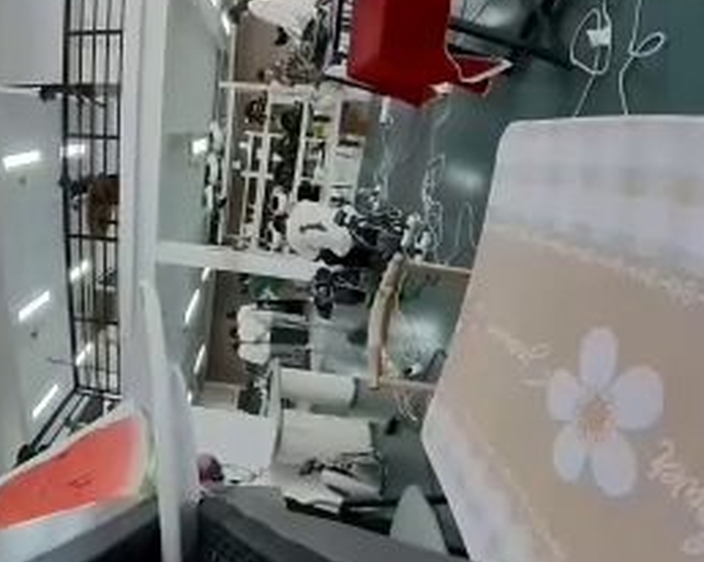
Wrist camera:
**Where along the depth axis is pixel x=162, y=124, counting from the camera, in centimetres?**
roughly 424.7 centimetres

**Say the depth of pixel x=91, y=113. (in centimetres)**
roughly 419.6 centimetres

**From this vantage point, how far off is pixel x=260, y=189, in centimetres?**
roughly 480.3 centimetres

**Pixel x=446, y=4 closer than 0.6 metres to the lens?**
no

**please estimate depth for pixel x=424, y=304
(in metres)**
roughly 2.728 metres

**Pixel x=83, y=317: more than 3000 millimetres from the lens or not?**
yes

